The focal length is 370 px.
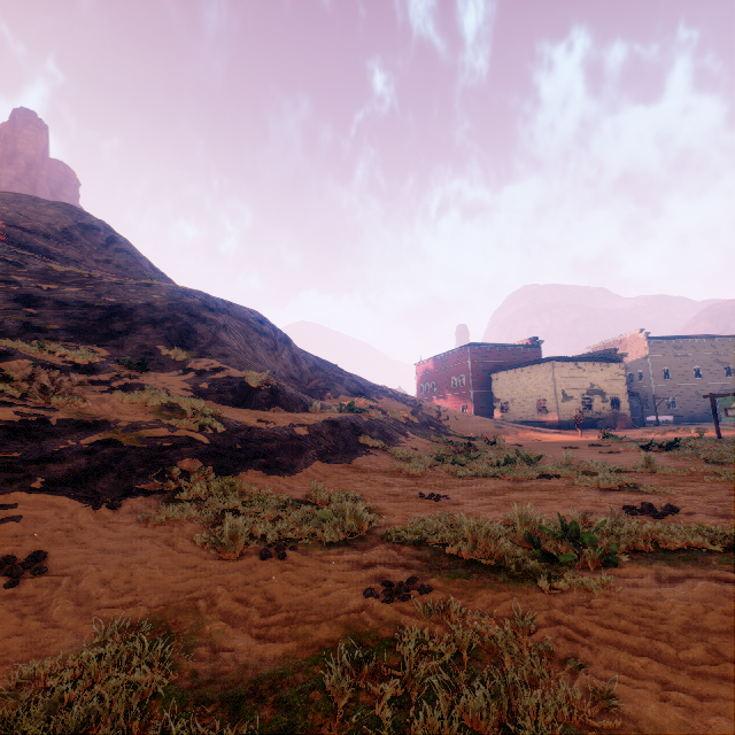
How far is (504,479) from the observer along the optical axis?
873cm

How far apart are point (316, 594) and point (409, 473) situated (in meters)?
6.75

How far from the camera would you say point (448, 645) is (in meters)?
2.30

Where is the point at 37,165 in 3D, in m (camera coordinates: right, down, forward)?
(-61.37, -37.47, 68.31)

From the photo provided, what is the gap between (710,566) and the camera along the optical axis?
349cm

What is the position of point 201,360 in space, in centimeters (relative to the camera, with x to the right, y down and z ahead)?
(-656, -30, 1453)

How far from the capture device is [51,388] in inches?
299

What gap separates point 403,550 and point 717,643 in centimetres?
260

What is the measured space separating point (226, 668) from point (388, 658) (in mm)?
998

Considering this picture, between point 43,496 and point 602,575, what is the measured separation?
6.59 m

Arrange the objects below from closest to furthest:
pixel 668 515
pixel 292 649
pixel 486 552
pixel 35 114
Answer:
1. pixel 292 649
2. pixel 486 552
3. pixel 668 515
4. pixel 35 114

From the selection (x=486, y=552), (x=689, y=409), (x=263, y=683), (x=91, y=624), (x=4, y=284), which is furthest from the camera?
(x=689, y=409)

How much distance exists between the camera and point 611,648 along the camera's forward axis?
2311 millimetres

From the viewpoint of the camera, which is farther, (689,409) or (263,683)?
(689,409)

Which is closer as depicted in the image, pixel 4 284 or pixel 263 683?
pixel 263 683

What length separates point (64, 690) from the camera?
2.01 m

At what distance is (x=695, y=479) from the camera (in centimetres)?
790

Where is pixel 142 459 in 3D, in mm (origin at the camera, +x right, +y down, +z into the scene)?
(-3940, 1622, 6449)

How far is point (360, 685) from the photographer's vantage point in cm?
205

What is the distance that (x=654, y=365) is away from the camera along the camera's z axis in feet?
161

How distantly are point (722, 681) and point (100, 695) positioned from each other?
345cm

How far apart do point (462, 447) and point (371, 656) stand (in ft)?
43.8

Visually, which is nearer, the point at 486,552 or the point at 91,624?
the point at 91,624
